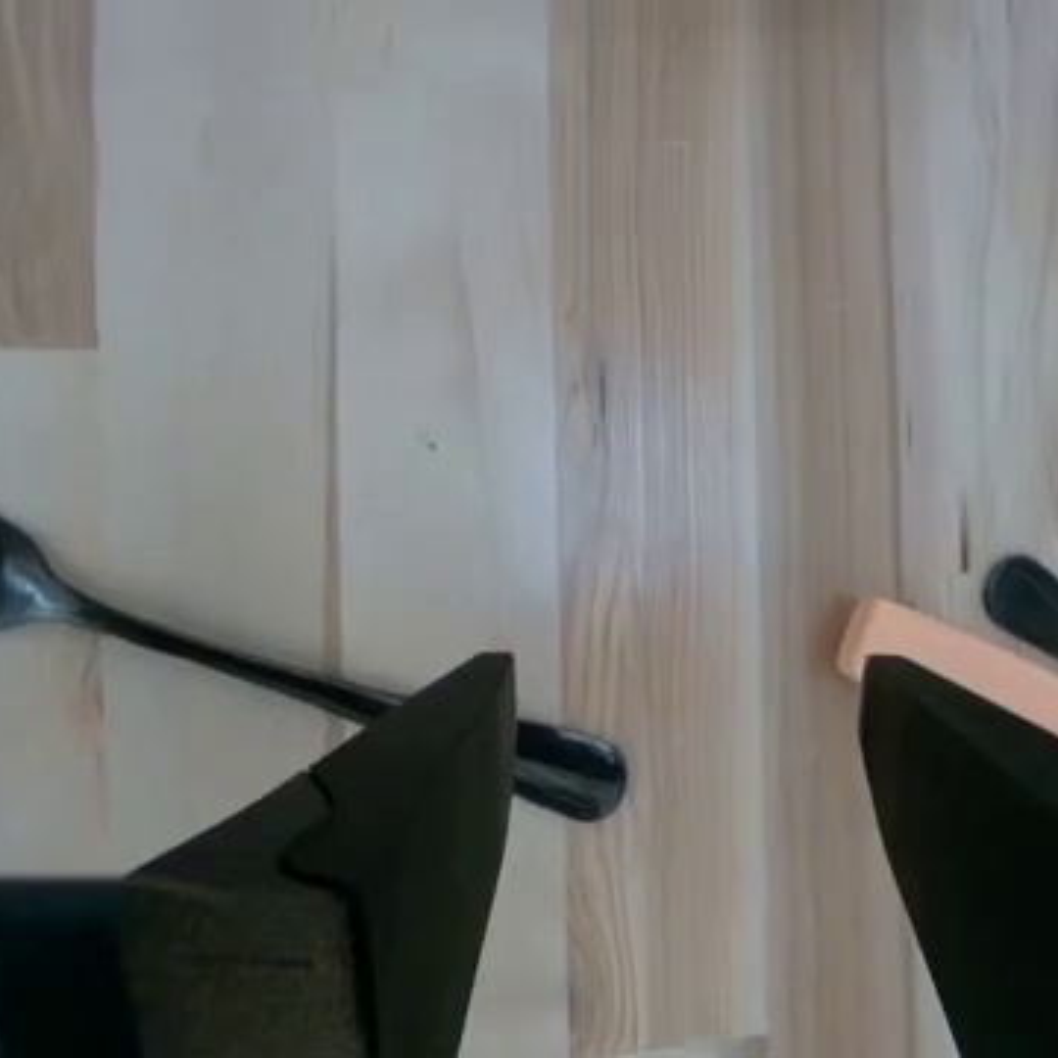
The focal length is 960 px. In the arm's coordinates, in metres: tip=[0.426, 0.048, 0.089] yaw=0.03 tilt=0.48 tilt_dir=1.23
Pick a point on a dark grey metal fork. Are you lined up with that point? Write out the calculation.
Dark grey metal fork: pixel (89, 612)
Where the gripper would land: (572, 660)
Error right in the picture: about -0.092 m
Error up in the picture: about 0.010 m
Picture right, in the arm's axes = (cos(yaw), sin(yaw)) = (cos(0.03), sin(0.03)) = (1.000, 0.030)
Picture up, in the arm's axes = (-sin(yaw), cos(yaw)) = (-0.030, 1.000)
Move = error right * picture right + error up * picture up = -0.092 * (1.000, 0.030) + 0.010 * (-0.030, 1.000) = (-0.092, 0.007) m
Target = tip + move = (0.426, 0.048) + (-0.092, 0.007) = (0.334, 0.055) m
Length of the move = sqrt((-0.092)^2 + 0.007^2) = 0.092 m
Lined up (within 0.02 m)? 0.092 >= 0.02, so no
